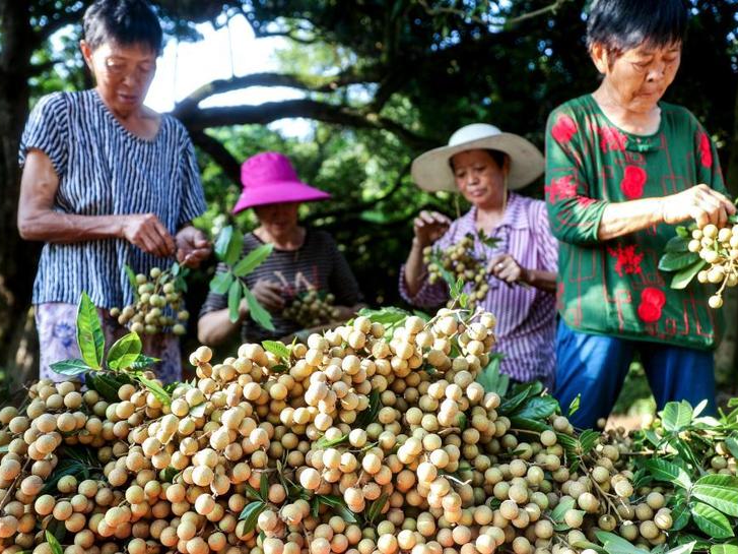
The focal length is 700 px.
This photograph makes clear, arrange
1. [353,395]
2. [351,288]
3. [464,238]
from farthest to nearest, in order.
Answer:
[351,288] > [464,238] > [353,395]

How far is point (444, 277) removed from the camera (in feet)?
7.98

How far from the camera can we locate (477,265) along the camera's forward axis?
243 cm

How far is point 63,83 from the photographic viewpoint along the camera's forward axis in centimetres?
842

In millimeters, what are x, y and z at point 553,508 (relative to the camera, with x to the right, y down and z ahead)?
(327, 410, 1236)

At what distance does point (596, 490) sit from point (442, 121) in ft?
12.7

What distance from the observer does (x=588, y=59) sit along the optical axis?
3922mm

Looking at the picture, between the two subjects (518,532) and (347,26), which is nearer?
(518,532)

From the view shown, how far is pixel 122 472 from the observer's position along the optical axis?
1199 millimetres

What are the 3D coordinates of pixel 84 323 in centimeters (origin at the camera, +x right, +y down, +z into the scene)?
(-56, 9, 137)

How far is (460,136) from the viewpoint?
267 centimetres

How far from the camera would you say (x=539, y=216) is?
8.40ft

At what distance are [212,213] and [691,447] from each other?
681 centimetres

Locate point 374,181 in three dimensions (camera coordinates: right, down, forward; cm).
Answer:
(7, -126, 920)

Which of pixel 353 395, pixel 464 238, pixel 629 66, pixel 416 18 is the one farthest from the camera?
pixel 416 18

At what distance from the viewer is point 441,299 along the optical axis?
269 cm

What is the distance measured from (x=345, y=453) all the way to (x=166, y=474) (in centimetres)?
31

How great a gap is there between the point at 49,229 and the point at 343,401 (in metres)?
1.13

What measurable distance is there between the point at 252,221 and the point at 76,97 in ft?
13.1

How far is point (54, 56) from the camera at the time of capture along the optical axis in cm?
754

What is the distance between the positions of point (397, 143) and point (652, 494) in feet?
21.7

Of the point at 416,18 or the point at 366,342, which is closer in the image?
the point at 366,342

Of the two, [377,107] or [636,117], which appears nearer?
[636,117]
